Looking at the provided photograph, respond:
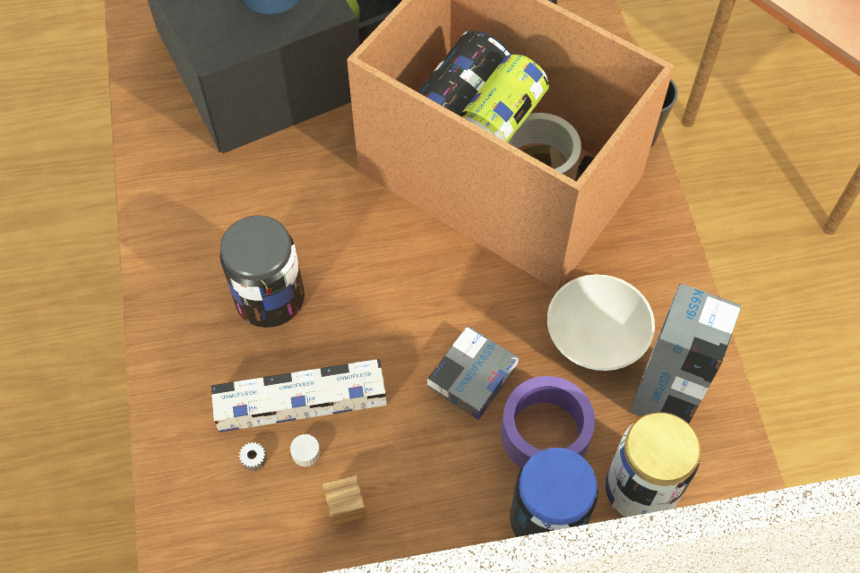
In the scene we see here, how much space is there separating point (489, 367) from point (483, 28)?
423mm

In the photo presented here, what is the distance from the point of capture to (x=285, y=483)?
1.243m

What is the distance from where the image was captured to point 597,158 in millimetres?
1182

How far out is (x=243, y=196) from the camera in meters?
1.422

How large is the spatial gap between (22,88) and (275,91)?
52.71 inches

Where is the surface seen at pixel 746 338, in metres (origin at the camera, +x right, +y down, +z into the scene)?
(0.622, 0.103, 2.216)

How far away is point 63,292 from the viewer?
226.9cm

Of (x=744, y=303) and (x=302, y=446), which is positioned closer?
(x=302, y=446)

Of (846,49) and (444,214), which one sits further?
(846,49)

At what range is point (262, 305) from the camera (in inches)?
50.33

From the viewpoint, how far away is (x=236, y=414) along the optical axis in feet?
4.076

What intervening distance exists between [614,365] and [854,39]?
1.022 metres

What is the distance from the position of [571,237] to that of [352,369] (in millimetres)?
287

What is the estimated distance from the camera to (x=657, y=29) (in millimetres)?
2591

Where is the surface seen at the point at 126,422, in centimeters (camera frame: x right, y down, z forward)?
(-57.4, 25.7, 213.6)

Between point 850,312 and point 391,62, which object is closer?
point 391,62

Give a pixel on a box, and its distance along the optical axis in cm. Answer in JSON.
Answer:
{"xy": [298, 395], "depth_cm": 125.3}

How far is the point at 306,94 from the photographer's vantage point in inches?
56.46
